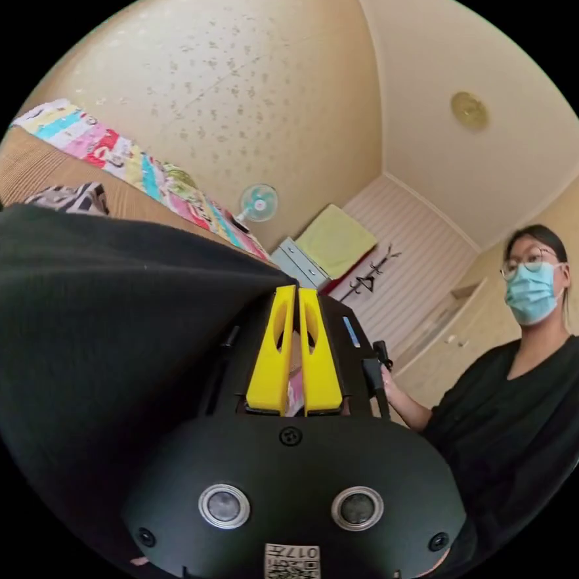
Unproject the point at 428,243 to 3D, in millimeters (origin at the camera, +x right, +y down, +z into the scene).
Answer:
(2626, -897, 2867)

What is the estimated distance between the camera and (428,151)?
6.508 ft

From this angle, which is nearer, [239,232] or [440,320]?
[239,232]

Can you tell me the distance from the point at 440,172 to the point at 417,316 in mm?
2590

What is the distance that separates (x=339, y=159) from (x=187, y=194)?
2420mm

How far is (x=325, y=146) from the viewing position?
2.127 meters

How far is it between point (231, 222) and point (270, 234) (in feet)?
3.666

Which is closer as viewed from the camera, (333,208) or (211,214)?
(211,214)

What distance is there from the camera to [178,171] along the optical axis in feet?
4.006

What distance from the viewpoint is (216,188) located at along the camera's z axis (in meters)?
1.761

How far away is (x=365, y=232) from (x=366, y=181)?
1.376m

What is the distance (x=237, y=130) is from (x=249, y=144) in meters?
0.209

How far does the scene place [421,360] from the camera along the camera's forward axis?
1620 millimetres

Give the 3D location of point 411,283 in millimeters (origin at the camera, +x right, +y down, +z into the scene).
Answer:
(2164, -118, 2877)

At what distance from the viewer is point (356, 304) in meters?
3.075

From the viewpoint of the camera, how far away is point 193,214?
109.8cm

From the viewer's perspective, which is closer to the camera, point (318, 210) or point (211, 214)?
point (211, 214)

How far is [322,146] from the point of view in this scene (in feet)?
6.948

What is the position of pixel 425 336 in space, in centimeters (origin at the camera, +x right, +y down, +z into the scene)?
(217.8, 75.1, 243.3)

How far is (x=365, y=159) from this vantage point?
276.5 cm

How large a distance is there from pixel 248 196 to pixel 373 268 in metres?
2.310
